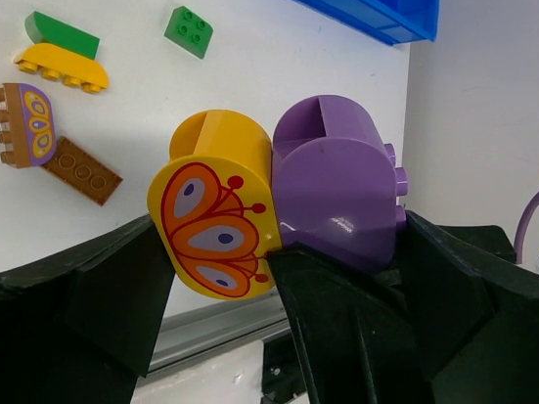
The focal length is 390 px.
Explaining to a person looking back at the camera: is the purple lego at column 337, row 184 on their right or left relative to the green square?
left
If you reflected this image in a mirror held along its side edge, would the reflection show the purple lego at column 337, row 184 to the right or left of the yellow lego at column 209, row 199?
left
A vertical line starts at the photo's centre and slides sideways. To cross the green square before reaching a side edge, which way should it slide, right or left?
left
